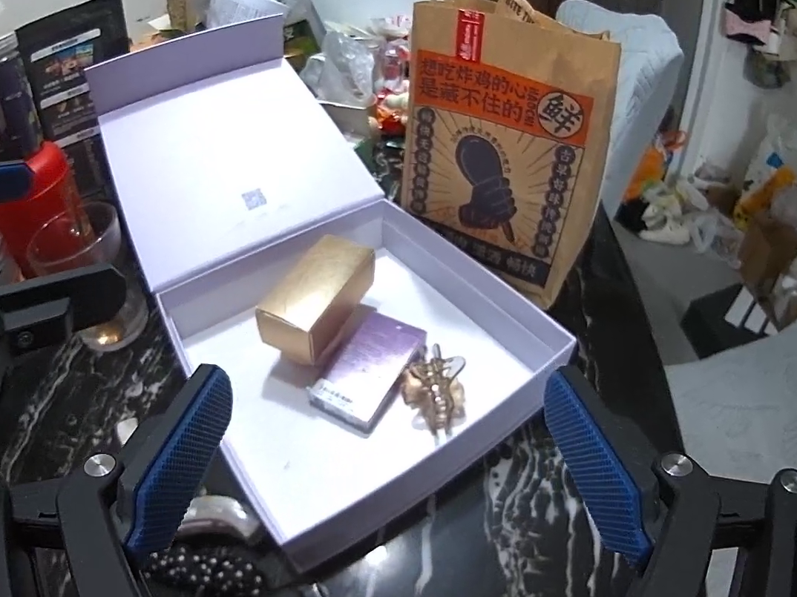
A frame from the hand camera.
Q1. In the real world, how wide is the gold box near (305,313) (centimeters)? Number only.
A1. 5.6

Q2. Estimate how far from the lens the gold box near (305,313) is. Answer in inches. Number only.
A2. 11.6

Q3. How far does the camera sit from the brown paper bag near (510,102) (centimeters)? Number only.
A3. 30.3

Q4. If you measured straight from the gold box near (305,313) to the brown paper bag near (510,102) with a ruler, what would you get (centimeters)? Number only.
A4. 20.2

